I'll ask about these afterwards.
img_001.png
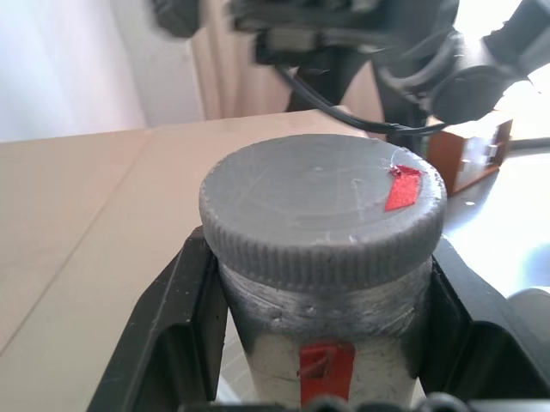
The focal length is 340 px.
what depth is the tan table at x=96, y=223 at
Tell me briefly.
0.415 meters.
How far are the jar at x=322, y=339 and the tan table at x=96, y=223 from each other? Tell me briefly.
Somewhere around 0.423 meters.
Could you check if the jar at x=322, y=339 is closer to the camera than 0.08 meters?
yep
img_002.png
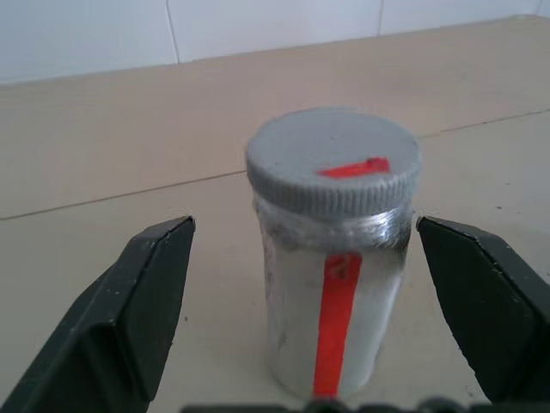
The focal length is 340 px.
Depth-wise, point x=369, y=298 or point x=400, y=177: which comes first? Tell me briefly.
Point x=400, y=177 is closer to the camera.
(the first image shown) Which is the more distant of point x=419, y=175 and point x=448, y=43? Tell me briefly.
Point x=448, y=43 is the farther one.
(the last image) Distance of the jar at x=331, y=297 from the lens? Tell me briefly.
About 0.098 meters.
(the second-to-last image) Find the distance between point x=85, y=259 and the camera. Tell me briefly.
It's about 0.358 meters away.
